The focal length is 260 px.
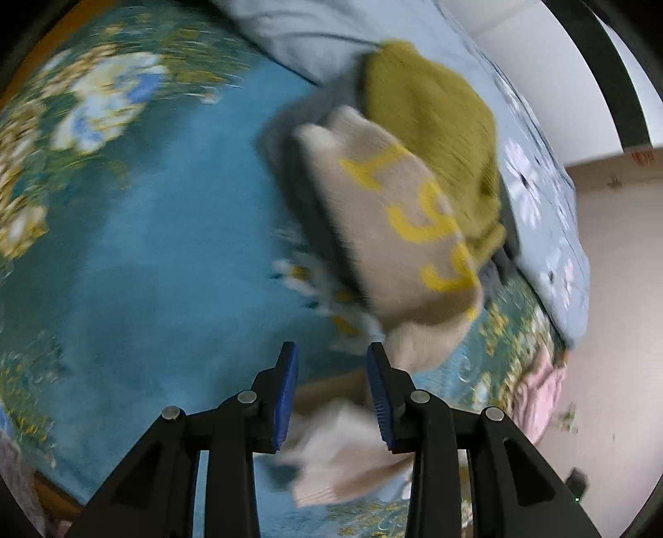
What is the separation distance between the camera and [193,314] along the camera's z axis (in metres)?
0.233

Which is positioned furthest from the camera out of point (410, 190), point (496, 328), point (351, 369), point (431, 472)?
point (496, 328)

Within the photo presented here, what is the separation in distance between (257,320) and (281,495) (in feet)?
0.815

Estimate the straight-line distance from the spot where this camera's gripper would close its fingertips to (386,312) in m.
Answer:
0.118

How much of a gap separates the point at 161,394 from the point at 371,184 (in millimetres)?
301

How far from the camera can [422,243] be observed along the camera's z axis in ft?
0.704

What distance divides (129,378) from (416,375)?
1.240ft

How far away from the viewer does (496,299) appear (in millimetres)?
438

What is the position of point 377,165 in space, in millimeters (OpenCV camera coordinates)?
(43, -107, 212)

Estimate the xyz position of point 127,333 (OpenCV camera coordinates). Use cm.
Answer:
(-21.1, 5.4, 20.0)

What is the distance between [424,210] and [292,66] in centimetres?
29.1

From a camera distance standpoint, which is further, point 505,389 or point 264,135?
point 505,389

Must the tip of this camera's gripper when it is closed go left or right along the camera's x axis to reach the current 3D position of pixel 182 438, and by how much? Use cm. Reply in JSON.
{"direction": "left", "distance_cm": 4.5}

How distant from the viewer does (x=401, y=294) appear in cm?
22.7

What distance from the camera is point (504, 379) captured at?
0.460 meters

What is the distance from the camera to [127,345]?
19.9cm

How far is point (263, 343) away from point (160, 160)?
24.0cm

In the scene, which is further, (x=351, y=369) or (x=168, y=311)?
(x=351, y=369)

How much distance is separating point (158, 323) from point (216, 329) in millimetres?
65

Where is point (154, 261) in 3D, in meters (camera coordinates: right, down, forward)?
(-0.181, -0.021, 0.217)

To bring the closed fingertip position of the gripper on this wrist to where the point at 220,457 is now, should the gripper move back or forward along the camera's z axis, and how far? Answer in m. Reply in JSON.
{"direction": "back", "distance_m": 0.079}

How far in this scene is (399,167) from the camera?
0.207 meters

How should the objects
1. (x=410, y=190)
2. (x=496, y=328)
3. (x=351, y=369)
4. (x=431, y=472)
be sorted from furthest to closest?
(x=496, y=328), (x=351, y=369), (x=410, y=190), (x=431, y=472)

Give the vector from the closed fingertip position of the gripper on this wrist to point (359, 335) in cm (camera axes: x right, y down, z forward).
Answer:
(3.6, 3.1, 17.3)

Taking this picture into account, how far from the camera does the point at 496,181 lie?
0.307 meters

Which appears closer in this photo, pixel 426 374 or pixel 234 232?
pixel 234 232

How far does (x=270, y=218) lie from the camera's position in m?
0.269
